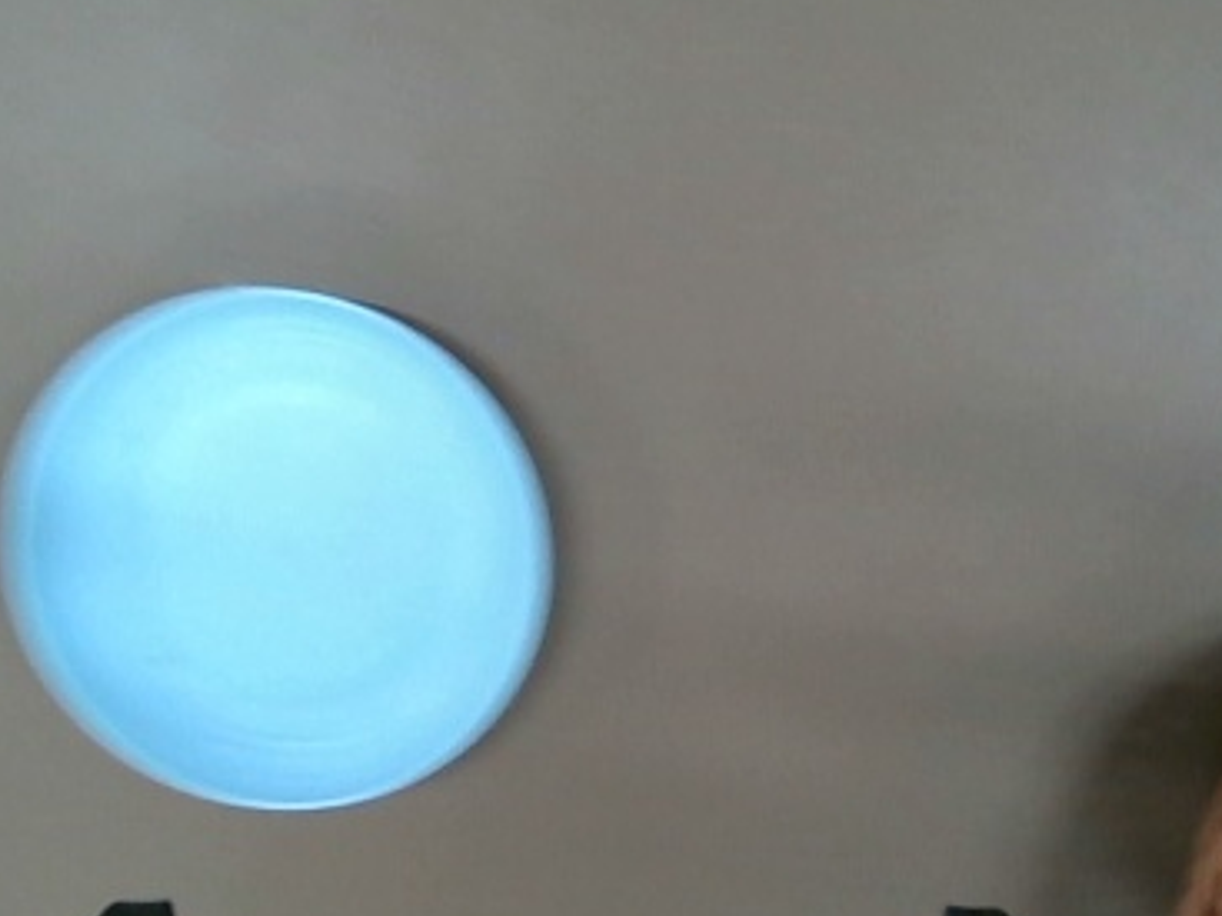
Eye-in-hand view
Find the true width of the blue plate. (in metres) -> 0.202 metres
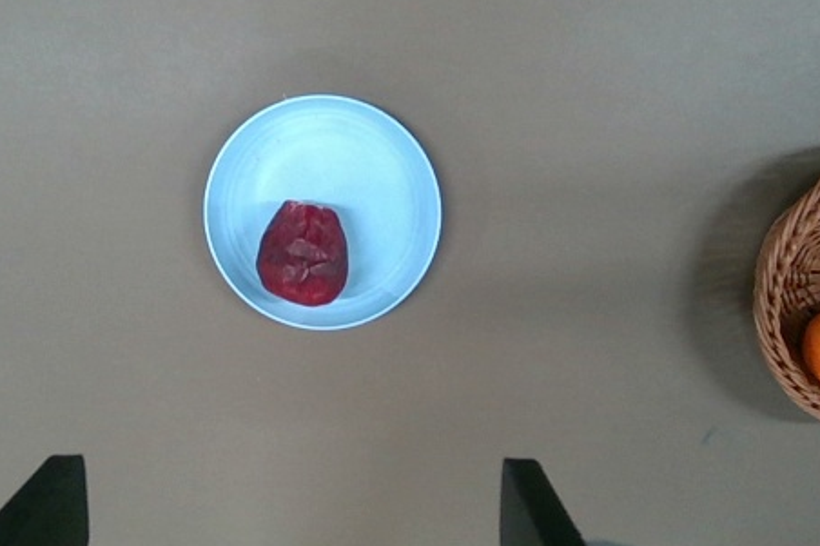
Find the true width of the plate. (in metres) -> 0.200 metres
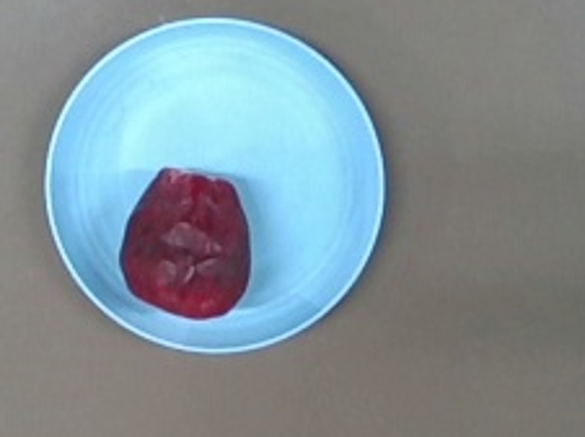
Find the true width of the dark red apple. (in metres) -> 0.070 metres
